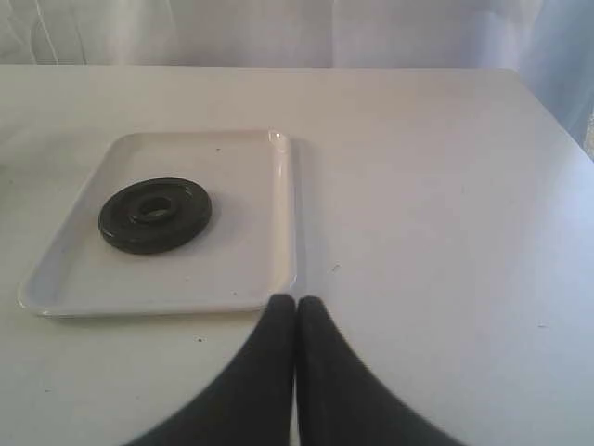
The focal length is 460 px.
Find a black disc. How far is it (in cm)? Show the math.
Location: (153, 216)
Endpoints: (99, 216), (210, 216)
Size in the image = 210 - 99 = 111 px
Real size ~ 9.3 cm
Depth = focal length * real size / size in the image = 460 * 9.3 / 111 = 38.5 cm
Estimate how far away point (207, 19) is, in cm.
69.5
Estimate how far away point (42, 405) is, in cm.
28.2
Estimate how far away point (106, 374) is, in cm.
29.8
